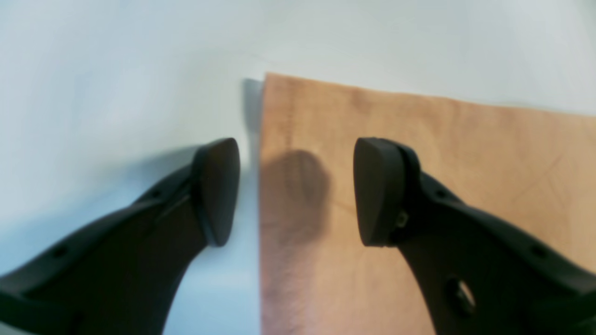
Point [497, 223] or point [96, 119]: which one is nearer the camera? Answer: point [497, 223]
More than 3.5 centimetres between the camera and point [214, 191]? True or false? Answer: true
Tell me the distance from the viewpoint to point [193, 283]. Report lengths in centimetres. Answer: 10.8
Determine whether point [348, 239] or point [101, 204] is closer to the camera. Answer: point [101, 204]
